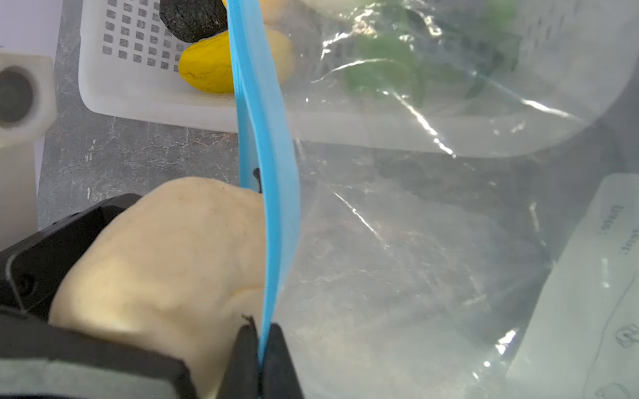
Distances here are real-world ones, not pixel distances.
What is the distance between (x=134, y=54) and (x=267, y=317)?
0.310 m

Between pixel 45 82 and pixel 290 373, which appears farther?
pixel 45 82

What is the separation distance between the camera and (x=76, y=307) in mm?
88

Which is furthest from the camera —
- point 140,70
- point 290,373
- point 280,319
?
point 140,70

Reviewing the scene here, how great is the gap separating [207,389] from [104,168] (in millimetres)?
427

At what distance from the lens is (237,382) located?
7.4 cm

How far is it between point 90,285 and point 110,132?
16.02 inches

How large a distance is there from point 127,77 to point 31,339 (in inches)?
10.77

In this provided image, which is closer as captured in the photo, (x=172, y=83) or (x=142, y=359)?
(x=142, y=359)

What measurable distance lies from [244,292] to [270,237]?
0.026 meters

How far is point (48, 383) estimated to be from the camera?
0.258ft

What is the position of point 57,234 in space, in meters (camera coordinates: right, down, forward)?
(-0.104, 0.014, 0.126)

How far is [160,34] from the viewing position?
31.4 centimetres

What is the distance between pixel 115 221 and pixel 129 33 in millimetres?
273

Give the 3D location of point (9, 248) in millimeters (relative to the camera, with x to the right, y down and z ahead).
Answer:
(-118, 18, 117)

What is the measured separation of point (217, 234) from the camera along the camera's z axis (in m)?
0.106

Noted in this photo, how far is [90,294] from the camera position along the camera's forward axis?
0.288 ft

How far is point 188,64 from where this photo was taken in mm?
282

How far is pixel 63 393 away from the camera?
0.263 ft

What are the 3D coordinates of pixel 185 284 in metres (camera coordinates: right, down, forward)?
(-0.037, 0.022, 0.094)

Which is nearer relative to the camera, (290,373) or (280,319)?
(290,373)

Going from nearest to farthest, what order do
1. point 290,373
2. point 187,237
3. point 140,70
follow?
point 290,373 < point 187,237 < point 140,70

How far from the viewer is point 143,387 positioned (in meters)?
0.082
